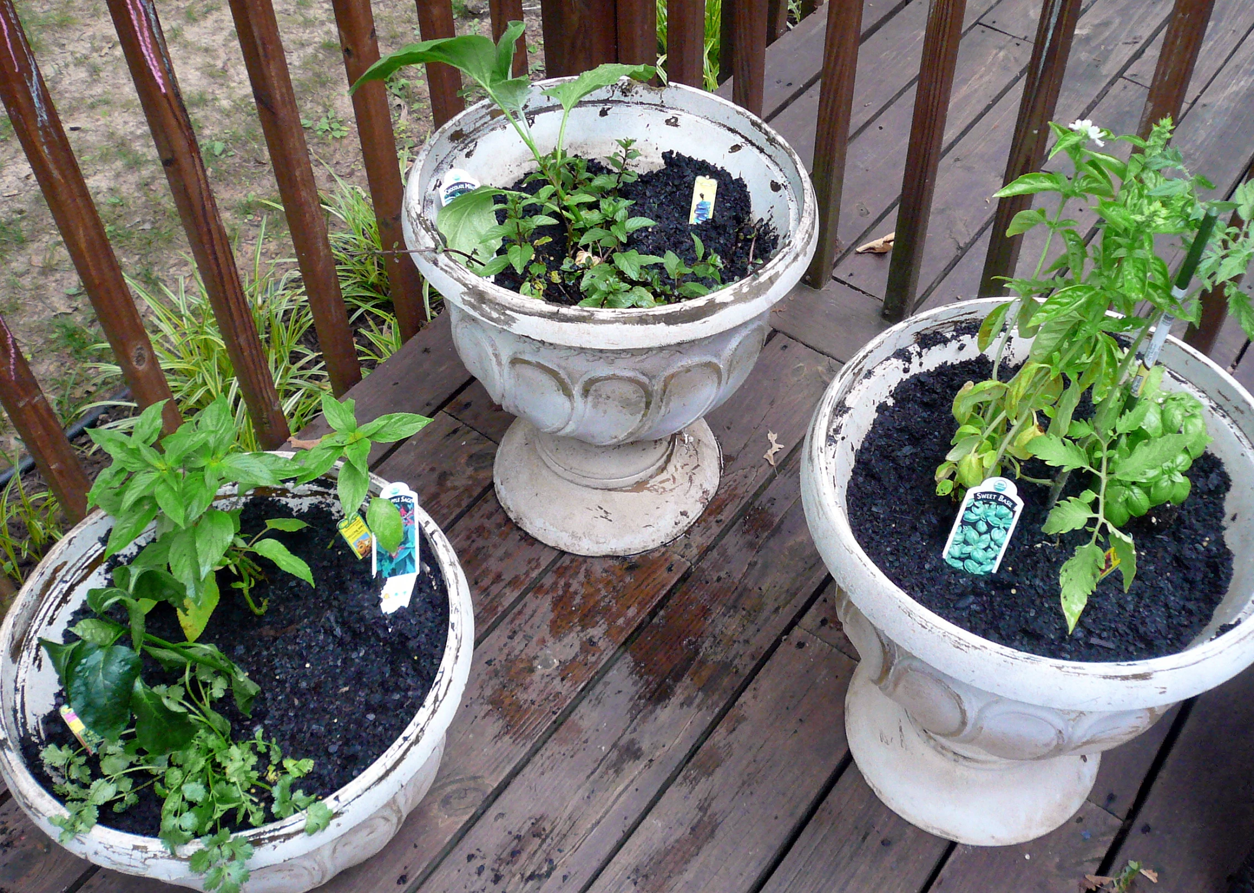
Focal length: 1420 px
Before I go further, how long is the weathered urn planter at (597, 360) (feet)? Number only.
1.5
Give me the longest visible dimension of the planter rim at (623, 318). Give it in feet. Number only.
1.2
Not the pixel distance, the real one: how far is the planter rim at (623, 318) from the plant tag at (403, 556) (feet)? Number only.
1.0
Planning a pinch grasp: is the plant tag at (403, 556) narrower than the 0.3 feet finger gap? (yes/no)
yes
